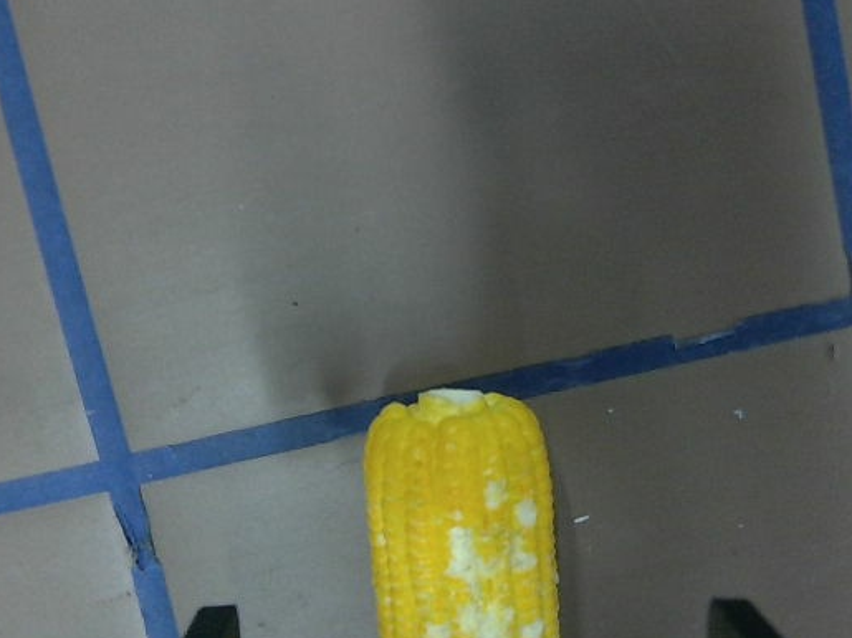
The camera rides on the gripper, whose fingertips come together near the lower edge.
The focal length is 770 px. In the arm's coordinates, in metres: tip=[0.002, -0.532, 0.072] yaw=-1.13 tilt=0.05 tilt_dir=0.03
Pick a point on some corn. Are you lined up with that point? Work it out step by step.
Corn: pixel (460, 516)
Going straight down, the gripper lands at: (456, 569)
Error right in the picture: about 0.001 m
Error up in the picture: about 0.014 m
Picture right, in the arm's axes = (cos(yaw), sin(yaw)) = (cos(-1.13), sin(-1.13)) = (0.427, -0.904)
Picture up, in the arm's axes = (-sin(yaw), cos(yaw)) = (0.904, 0.427)
Move = error right * picture right + error up * picture up = 0.001 * (0.427, -0.904) + 0.014 * (0.904, 0.427) = (0.013, 0.005) m
New position = tip + move = (0.002, -0.532) + (0.013, 0.005) = (0.015, -0.527) m
Length of the move = sqrt(0.013^2 + 0.005^2) = 0.014 m
Lined up (within 0.02 m)? 0.014 < 0.02, so yes
